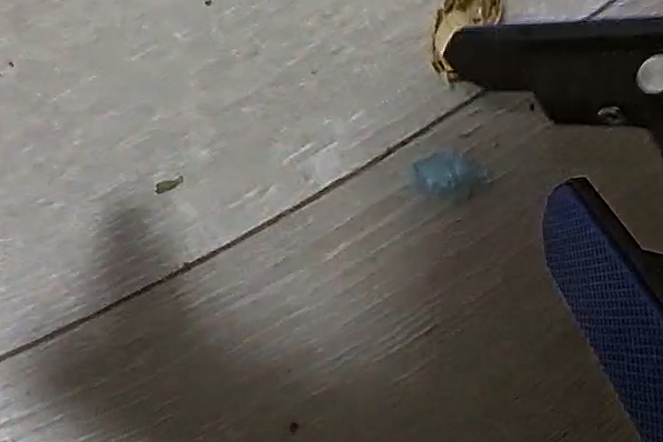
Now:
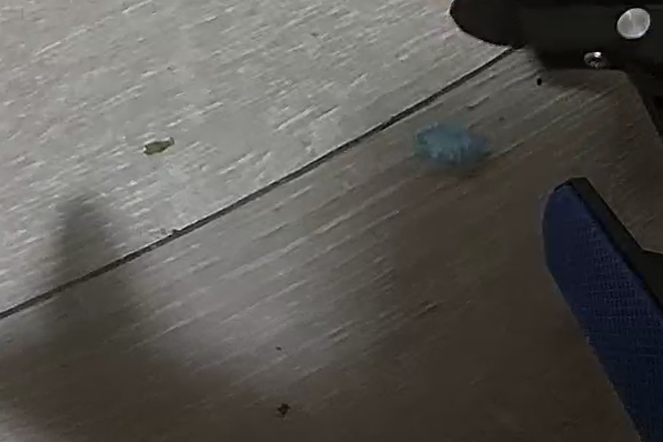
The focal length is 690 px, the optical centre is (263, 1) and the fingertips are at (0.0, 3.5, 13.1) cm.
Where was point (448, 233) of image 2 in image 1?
[444, 256]
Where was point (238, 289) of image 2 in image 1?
[248, 315]
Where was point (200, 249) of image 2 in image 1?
[211, 280]
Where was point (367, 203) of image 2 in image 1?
[366, 232]
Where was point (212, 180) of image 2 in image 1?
[220, 215]
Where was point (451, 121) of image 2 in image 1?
[445, 149]
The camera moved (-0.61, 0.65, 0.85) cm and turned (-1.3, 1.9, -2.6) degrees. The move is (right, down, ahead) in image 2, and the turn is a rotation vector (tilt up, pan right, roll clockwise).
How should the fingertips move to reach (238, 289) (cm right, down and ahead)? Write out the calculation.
In image 1: (248, 315)
Lens distortion: significant, but it mostly cancels in the depth
Corrected for the turn = (248, 315) rotated by (1.3, -1.9, 2.6) degrees = (212, 295)
Disparity in x = 212 - 238 = -26 px
Pixels from centre = 212 - 263 = -51 px
Depth = (focal length · move right - pixels from centre · move ahead) / disparity = (690 · (-0.61) - (-51) · 0.85) / (-26) = (-420.9 - (-43.35)) / (-26) = -377.55 / (-26) = 14.5 cm
Right of the camera ≈ -0.6 cm
Down from the camera ≈ 6.5 cm
Offset = (right, down, depth) - fingertips = (-0.6, 6.5, 14.5) - (0.0, 3.5, 13.1) = (-0.6, 3.0, 1.4) cm
Is that point where the fingertips would close? no
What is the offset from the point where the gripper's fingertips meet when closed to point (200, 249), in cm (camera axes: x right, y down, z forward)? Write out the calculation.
In image 1: (211, 280)
Lens distortion: significant, but it mostly cancels in the depth
Corrected for the turn = (211, 280) rotated by (1.3, -1.9, 2.6) degrees = (176, 260)
Disparity in x = 176 - 200 = -24 px
Pixels from centre = 176 - 263 = -87 px
Depth = (focal length · move right - pixels from centre · move ahead) / disparity = (690 · (-0.61) - (-87) · 0.85) / (-24) = (-420.9 - (-73.95)) / (-24) = -346.95 / (-24) = 14.5 cm
Right of the camera ≈ -1.4 cm
Down from the camera ≈ 5.5 cm
Offset = (right, down, depth) - fingertips = (-1.4, 5.5, 14.5) - (0.0, 3.5, 13.1) = (-1.4, 2.0, 1.4) cm
Is that point where the fingertips would close? no
